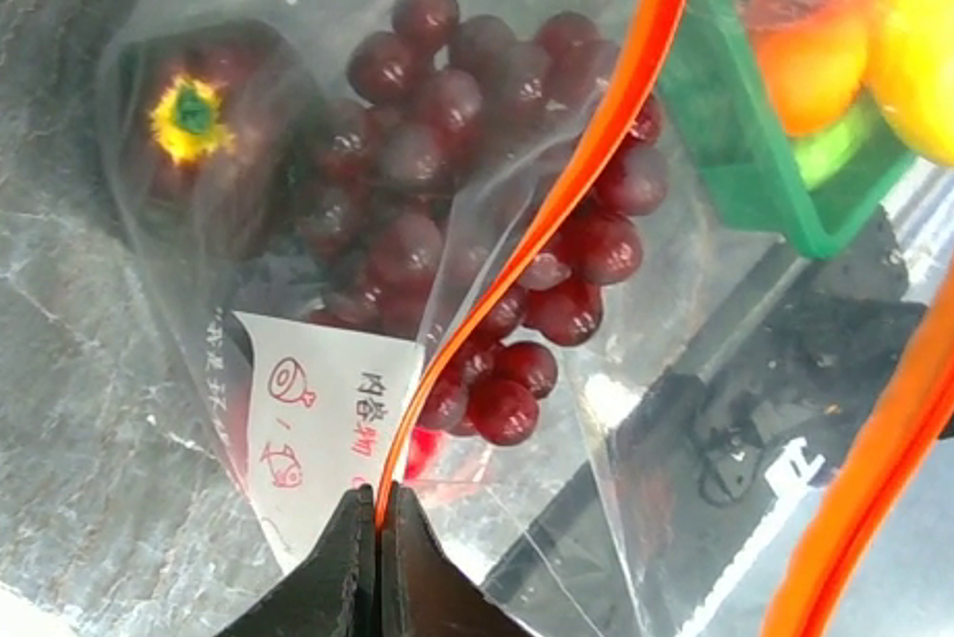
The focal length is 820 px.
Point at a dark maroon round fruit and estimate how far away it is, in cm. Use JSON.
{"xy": [502, 407], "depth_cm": 21.8}
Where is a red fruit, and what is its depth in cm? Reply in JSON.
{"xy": [563, 314], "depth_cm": 21.6}
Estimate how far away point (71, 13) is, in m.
0.276
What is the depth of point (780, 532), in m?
0.511
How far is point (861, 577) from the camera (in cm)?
56.5
